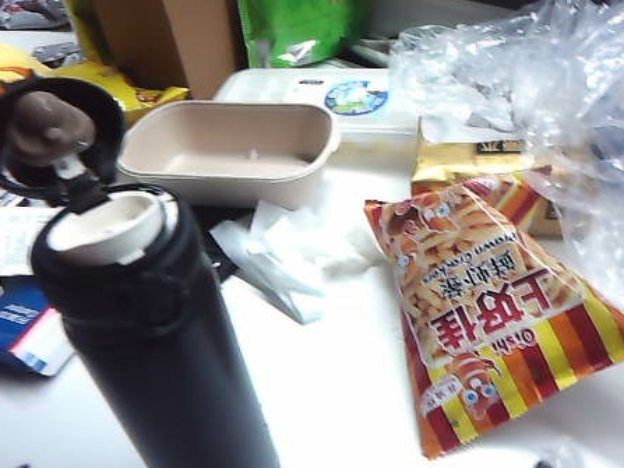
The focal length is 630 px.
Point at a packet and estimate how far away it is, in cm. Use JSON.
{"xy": [503, 328], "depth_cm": 37.5}
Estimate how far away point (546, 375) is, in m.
0.366
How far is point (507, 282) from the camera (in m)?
0.382
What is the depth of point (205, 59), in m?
0.644
